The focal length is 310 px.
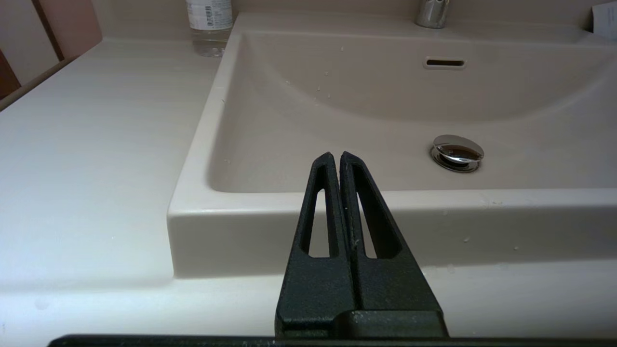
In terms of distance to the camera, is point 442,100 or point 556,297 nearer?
point 556,297

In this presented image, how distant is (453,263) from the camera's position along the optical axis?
203 mm

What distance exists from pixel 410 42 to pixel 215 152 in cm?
36.7

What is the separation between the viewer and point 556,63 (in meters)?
0.472

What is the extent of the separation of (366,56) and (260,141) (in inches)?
9.05

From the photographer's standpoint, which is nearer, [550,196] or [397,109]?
[550,196]

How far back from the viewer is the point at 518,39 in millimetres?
478

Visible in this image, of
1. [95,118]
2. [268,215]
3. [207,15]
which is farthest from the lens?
[207,15]

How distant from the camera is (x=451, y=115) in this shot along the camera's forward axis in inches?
19.48

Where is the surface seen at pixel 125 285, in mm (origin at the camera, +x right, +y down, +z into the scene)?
(-113, 67, 192)

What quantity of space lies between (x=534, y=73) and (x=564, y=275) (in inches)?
15.62

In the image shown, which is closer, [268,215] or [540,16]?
[268,215]

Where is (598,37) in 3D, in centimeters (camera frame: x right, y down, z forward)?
(46.9, -22.6, 50.3)

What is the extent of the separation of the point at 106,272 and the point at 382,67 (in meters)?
0.418

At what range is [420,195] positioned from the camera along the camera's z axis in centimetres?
17.7

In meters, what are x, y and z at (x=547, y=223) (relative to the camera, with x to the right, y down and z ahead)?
(0.145, 0.028, 0.188)

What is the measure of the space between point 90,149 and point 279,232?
23.1cm

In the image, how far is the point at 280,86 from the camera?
1.474 feet

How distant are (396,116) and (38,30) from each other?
57.7 centimetres

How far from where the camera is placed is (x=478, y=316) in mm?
182

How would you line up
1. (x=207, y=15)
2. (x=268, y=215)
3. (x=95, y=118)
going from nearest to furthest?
(x=268, y=215) < (x=95, y=118) < (x=207, y=15)

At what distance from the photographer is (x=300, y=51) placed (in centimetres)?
43.8

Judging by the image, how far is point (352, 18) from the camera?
0.506 meters
